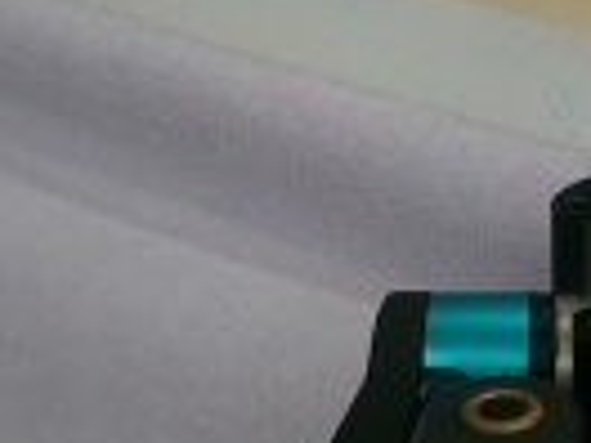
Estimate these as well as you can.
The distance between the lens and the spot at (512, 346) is 80 millimetres.
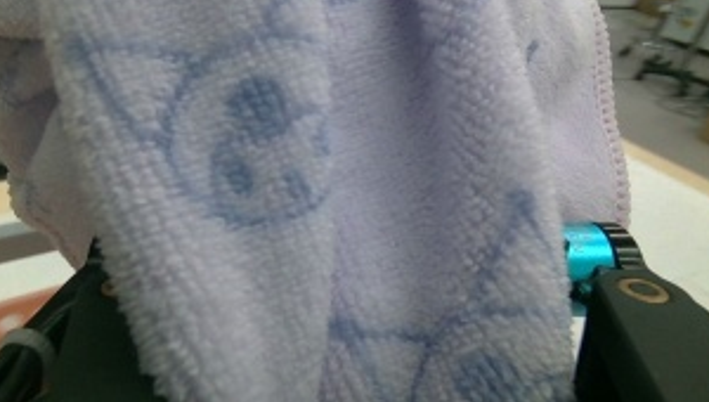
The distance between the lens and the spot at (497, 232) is 69 millimetres.
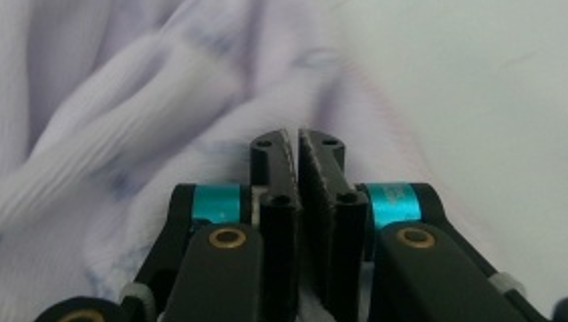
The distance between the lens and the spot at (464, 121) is 135 millimetres.
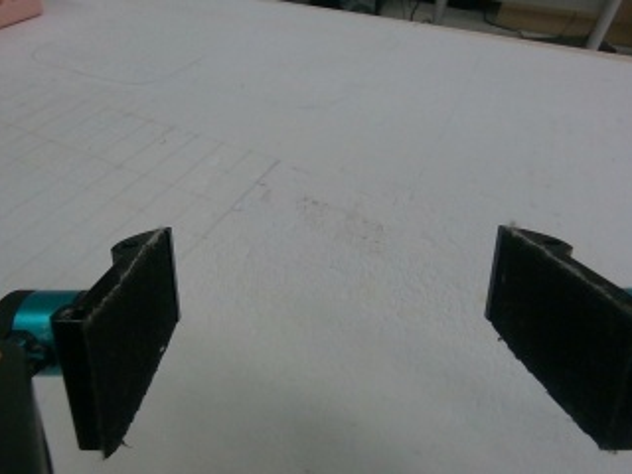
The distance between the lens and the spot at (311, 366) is 153 millimetres.
